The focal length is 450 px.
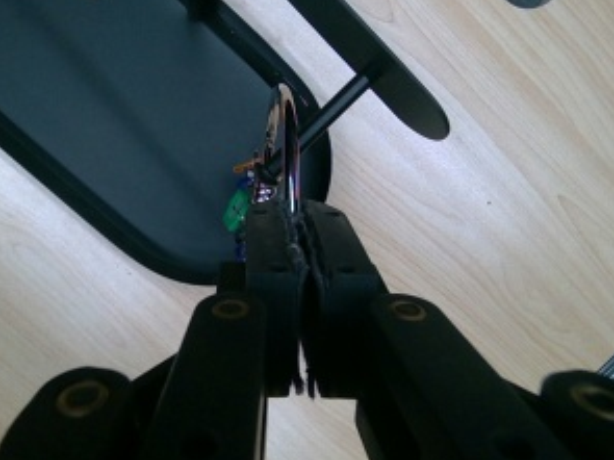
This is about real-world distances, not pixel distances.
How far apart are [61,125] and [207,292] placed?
0.149m

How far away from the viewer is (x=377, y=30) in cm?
31.0

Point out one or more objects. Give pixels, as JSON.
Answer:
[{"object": "ring", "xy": [286, 148]}, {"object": "end hook", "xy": [334, 107]}]

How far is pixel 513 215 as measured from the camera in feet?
1.132

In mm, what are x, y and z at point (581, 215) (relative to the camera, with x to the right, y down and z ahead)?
(199, -11, 354)

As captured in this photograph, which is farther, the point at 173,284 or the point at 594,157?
the point at 594,157

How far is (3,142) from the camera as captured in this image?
0.275 metres

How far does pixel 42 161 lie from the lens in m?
0.282

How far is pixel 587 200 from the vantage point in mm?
353

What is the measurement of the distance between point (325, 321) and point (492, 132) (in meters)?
0.294

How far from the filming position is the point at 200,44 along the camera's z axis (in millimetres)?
287

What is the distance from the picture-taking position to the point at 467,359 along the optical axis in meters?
0.064

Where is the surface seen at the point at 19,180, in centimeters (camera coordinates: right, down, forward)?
(-19.3, -3.4, 28.3)

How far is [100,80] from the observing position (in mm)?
281

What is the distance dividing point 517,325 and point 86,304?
1.035 feet

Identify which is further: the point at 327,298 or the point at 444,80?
the point at 444,80

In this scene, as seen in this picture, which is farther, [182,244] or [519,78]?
[519,78]

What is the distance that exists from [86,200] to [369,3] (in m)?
0.232
